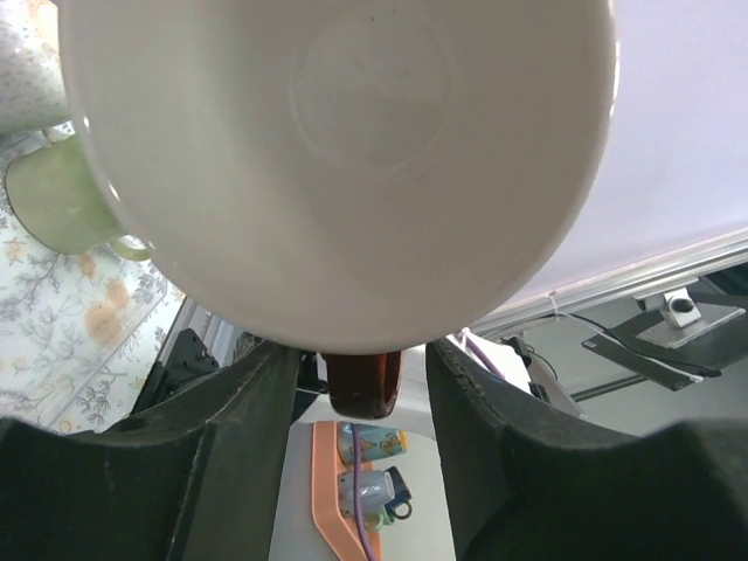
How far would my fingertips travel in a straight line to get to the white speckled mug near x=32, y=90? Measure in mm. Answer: about 313 mm
